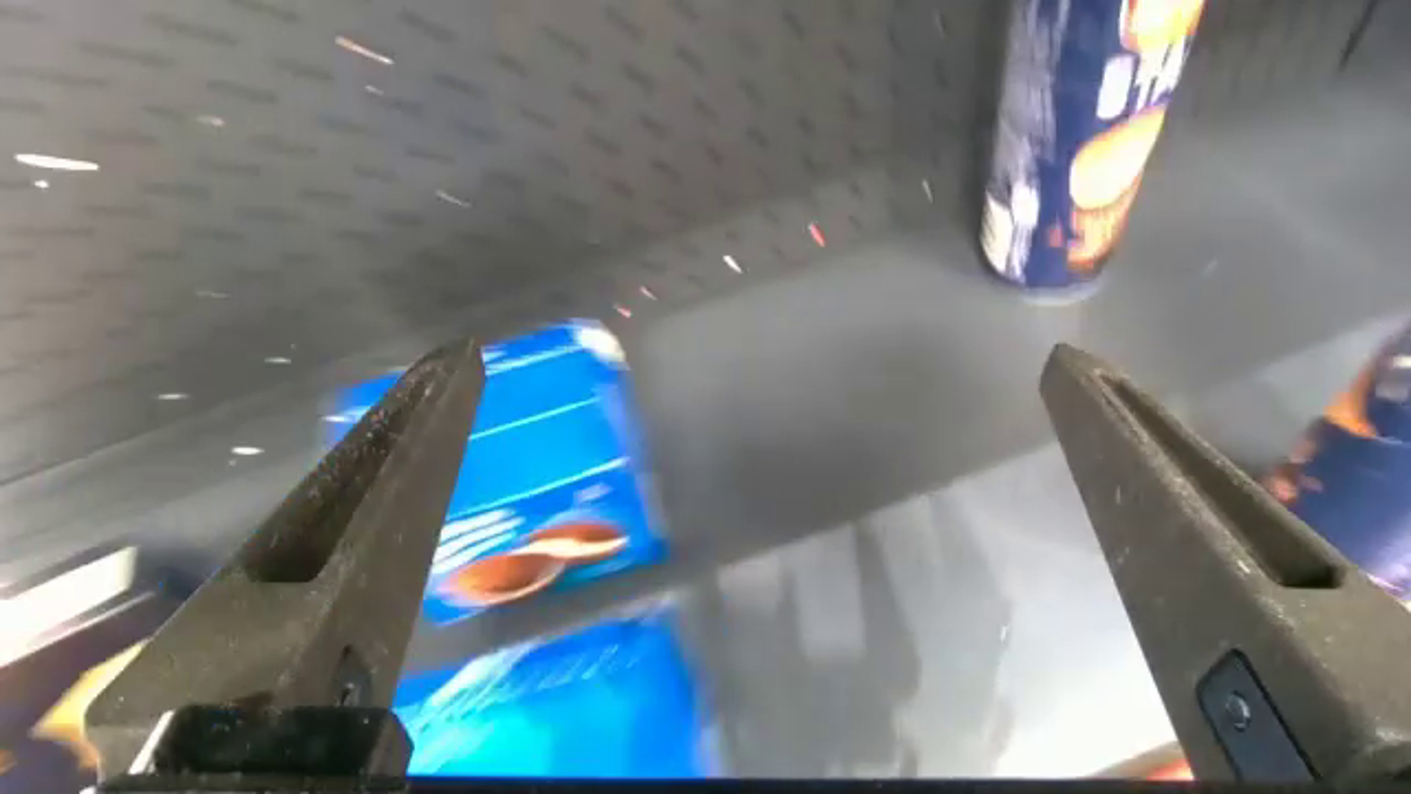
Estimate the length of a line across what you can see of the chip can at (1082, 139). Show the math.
Real size ≈ 6.7 cm
Opposite edges: (994, 127), (1151, 150)
Size in the image = √((1151 - 994)² + (150 - 127)²) = 159 px
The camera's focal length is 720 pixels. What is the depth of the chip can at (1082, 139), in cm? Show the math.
Distance from the camera = focal length × real size / size in the image = 720 × 6.7 / 159 = 30.3 cm
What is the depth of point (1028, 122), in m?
0.32
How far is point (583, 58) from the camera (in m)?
0.29
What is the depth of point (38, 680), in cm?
29.2
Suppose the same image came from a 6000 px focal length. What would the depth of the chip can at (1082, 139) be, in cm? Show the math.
Distance from the camera = focal length × real size / size in the image = 6000 × 6.7 / 159 = 252.8 cm
